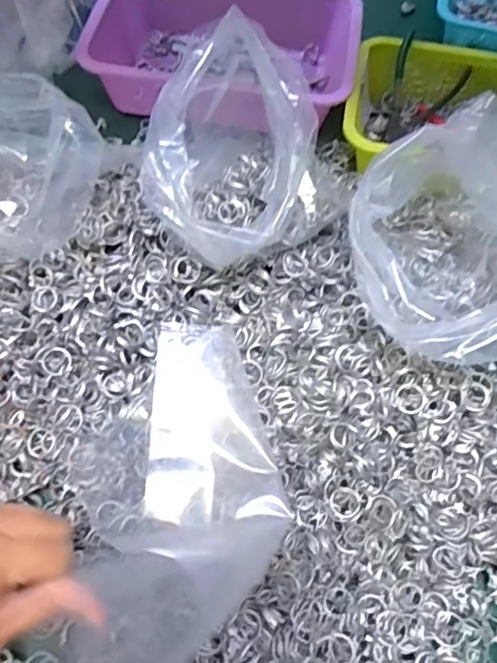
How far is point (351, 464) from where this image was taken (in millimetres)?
430

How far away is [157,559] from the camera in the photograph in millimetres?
396

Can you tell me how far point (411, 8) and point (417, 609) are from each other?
0.783m

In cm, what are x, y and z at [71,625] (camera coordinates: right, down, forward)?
(-12.1, 20.1, 38.6)

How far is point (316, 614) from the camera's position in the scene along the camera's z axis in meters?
0.383

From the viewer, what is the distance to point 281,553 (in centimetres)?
39.9

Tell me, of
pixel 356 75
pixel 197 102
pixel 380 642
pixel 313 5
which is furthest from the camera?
pixel 313 5

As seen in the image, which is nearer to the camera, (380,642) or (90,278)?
(380,642)

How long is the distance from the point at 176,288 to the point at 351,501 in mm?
212

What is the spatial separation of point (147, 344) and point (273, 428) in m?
0.117

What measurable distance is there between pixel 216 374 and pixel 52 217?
19.3 centimetres

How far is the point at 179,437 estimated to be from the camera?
0.419 metres

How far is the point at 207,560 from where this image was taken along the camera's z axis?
0.398m

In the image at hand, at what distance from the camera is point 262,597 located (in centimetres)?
39.0

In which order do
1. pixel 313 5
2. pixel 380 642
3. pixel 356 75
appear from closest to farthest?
pixel 380 642
pixel 356 75
pixel 313 5

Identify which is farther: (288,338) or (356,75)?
(356,75)

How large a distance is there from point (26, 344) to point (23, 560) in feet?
0.749

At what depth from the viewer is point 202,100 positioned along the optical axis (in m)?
0.426

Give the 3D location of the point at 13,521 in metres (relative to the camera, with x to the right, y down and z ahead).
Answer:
(-0.106, 0.086, 0.256)

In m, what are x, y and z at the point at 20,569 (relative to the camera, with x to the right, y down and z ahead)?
(-0.098, 0.102, 0.244)

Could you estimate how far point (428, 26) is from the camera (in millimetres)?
805

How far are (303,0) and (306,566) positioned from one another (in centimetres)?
65.0

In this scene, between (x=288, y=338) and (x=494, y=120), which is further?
(x=494, y=120)
